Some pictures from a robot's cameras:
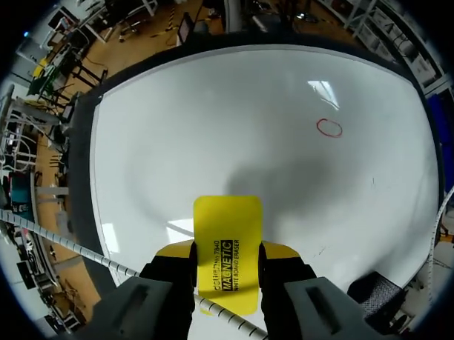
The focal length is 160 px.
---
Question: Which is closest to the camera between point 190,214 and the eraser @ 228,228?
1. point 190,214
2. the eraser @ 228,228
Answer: 2

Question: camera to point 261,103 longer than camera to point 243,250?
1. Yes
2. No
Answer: 1

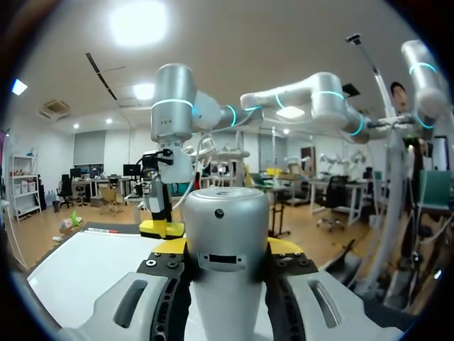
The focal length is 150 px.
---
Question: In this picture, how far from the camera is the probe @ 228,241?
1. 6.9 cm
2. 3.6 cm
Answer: 1

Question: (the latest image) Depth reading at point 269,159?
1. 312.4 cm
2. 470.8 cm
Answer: 2

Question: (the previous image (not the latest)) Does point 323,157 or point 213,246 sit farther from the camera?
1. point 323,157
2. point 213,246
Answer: 1

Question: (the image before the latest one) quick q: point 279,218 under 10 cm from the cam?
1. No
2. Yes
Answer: 1

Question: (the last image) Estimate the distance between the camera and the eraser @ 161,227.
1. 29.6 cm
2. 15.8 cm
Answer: 1

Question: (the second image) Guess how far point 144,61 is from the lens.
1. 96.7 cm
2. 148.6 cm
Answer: 2

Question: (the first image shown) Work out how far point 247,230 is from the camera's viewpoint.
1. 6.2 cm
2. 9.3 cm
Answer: 2

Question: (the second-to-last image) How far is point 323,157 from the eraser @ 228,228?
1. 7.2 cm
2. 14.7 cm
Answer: 2

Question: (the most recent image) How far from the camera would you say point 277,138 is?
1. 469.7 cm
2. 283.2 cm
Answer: 1

